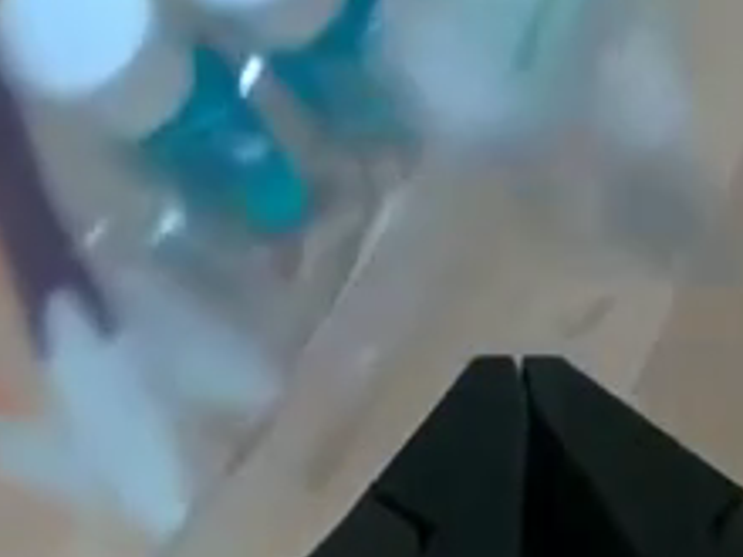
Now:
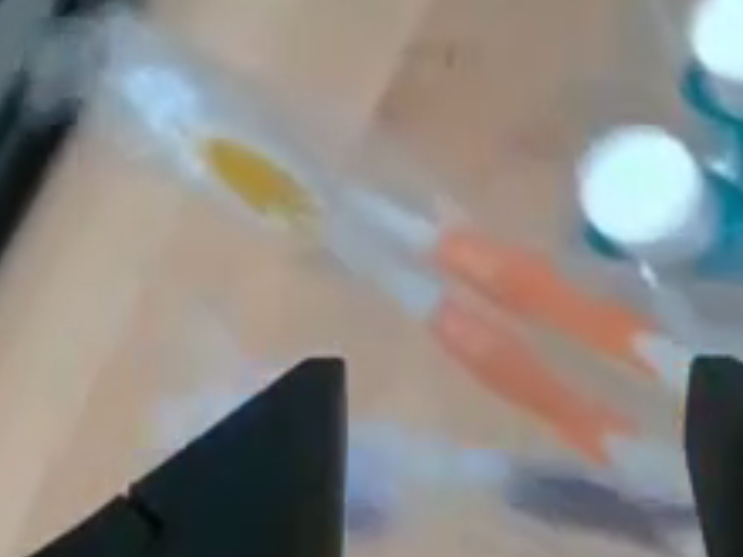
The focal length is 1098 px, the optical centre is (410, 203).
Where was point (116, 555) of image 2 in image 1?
on the gripper
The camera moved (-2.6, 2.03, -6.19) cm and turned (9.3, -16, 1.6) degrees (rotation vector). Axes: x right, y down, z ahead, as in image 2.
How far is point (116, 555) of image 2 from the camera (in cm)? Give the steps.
Same point in image 1: it moves with the camera, so can't triangulate
Depth by eye ≈ 6.7 cm
